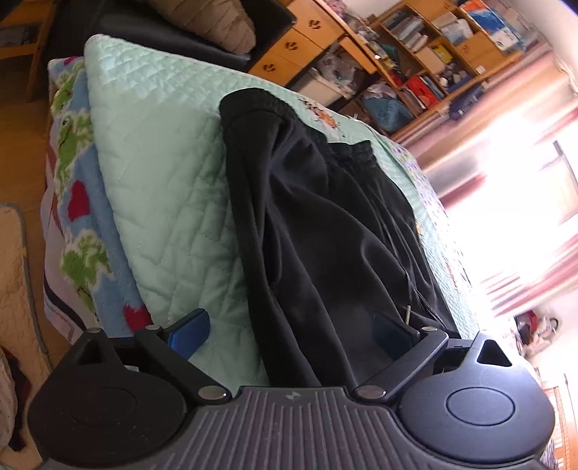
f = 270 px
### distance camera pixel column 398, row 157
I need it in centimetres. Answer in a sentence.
It's 102.5 cm away.

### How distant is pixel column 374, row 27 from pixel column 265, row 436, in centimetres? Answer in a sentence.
It's about 260.0 cm.

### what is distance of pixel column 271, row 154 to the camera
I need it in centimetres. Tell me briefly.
Roughly 18.5 cm.

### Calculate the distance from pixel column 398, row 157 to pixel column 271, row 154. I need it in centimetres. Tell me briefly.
Around 101.0 cm, point to point.

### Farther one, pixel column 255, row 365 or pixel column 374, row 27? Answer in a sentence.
Pixel column 374, row 27 is the farther one.

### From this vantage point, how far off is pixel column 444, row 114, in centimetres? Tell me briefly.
Somewhere near 178.7 cm.

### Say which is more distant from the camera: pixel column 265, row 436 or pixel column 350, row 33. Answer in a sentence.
I'd go with pixel column 350, row 33.

